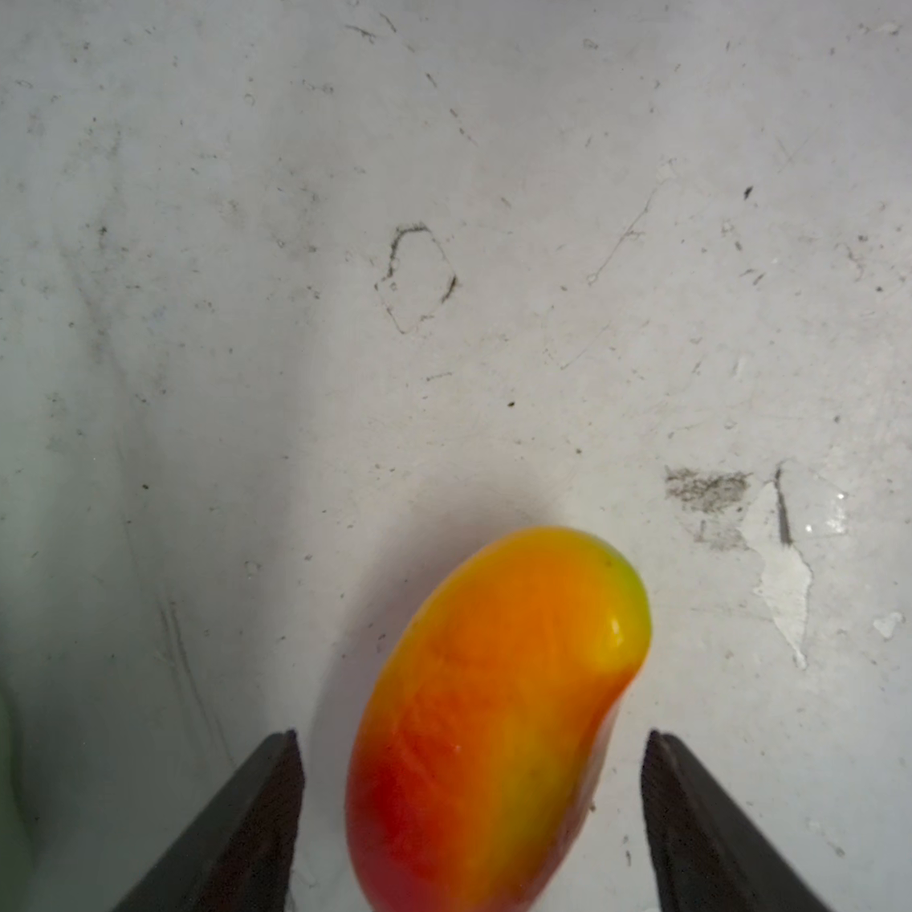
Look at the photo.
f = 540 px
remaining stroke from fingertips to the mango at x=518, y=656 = 0.8 centimeters
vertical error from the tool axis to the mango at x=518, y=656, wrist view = up: 1.7 centimeters
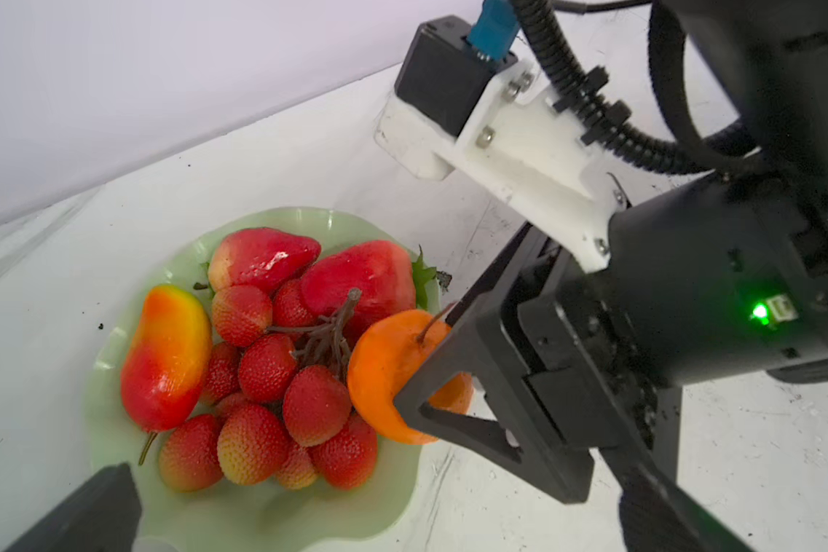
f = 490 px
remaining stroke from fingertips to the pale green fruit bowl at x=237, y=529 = 10.8 centimeters
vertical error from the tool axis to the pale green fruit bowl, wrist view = down: 17.4 centimeters
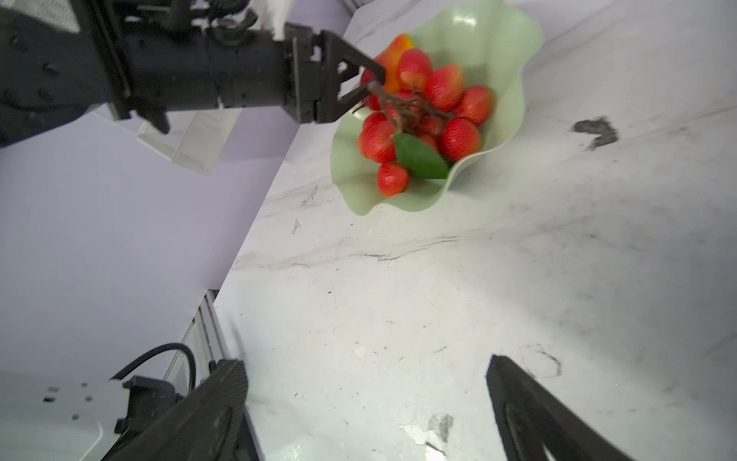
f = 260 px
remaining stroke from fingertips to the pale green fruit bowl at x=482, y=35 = 23.9 centimeters
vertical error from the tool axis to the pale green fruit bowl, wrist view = up: 12.6 centimeters
